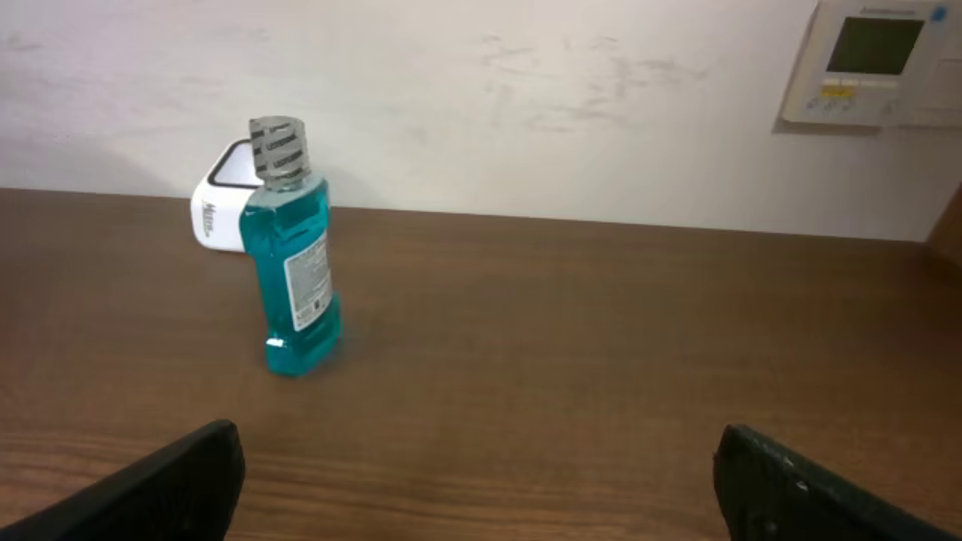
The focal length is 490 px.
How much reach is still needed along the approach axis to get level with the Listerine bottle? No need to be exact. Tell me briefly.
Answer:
The Listerine bottle: 21 cm.
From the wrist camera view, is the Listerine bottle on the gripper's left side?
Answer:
Yes.
